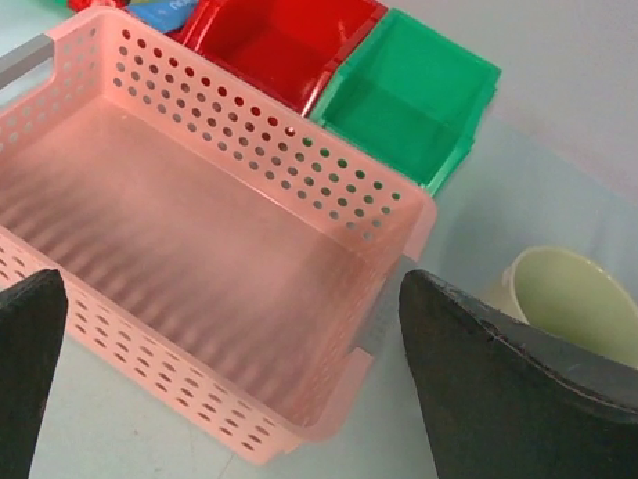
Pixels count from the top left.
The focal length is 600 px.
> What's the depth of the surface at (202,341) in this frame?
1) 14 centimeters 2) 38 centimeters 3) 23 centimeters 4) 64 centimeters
2)
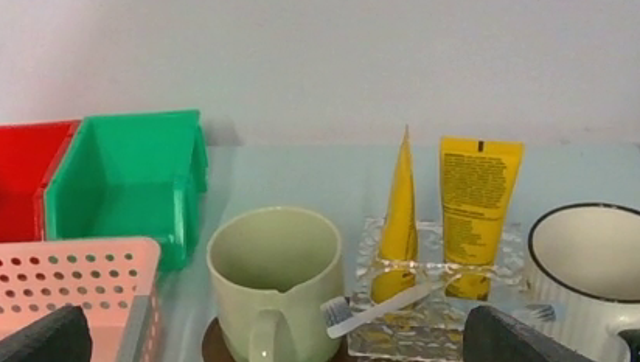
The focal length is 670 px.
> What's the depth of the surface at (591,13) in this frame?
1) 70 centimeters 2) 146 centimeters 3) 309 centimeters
1)
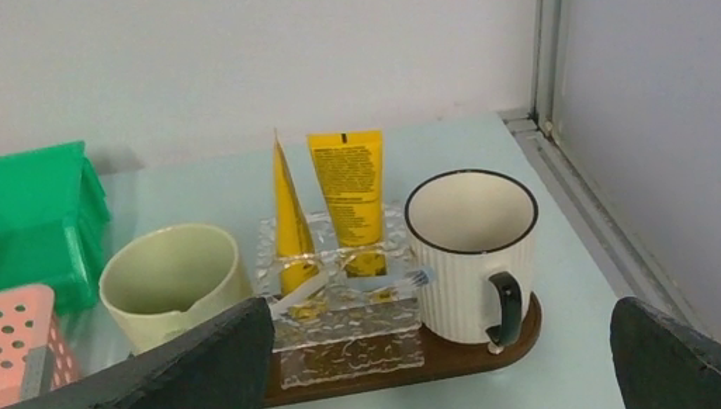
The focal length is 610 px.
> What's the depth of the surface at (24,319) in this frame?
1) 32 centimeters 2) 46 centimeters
2)
